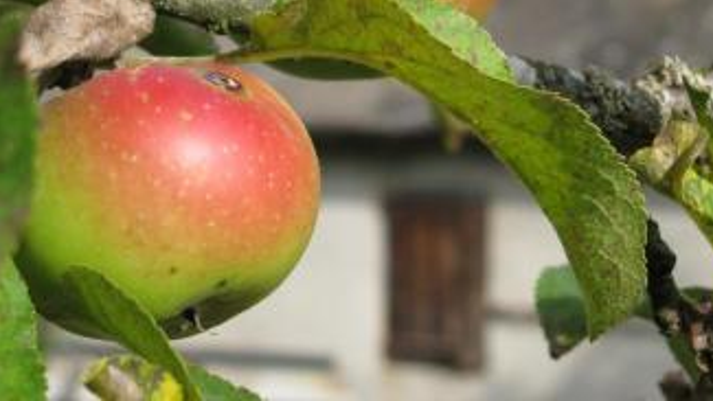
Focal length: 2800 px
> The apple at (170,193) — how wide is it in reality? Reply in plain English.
About 6.9 cm across.
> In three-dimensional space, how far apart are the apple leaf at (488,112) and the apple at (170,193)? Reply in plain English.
Around 7.6 cm, point to point.
